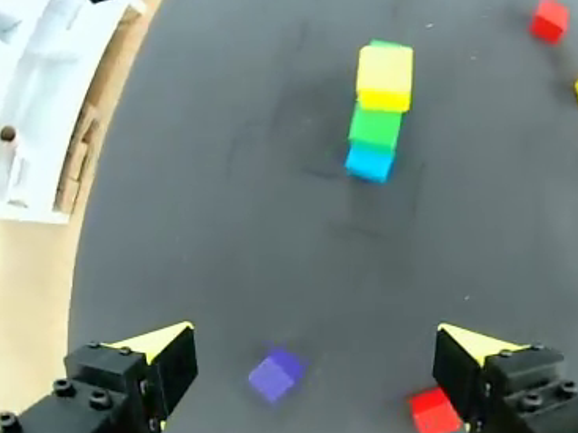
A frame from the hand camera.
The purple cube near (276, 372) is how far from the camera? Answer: 9.4 in
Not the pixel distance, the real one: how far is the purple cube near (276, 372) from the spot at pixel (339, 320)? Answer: 2.6 in
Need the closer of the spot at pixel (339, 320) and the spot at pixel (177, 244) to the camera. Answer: the spot at pixel (339, 320)
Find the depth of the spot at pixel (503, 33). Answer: 9.1 in
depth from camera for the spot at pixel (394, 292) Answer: 9.8 in
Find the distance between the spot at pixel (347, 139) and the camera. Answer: 10.5 in
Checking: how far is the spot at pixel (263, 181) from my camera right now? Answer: 11.3 in
